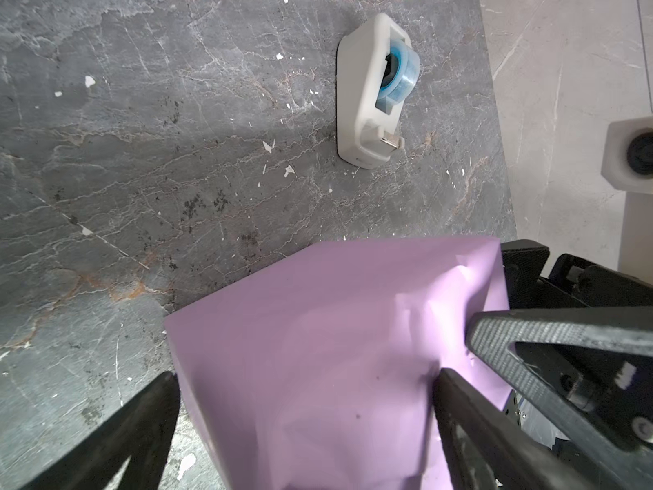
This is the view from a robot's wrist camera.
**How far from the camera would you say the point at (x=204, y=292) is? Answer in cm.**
17.6

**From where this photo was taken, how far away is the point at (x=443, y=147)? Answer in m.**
0.391

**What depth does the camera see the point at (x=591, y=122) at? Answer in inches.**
19.4

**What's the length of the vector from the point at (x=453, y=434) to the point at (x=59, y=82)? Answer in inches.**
8.8

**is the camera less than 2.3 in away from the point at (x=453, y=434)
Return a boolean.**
False

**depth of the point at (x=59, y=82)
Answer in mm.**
130

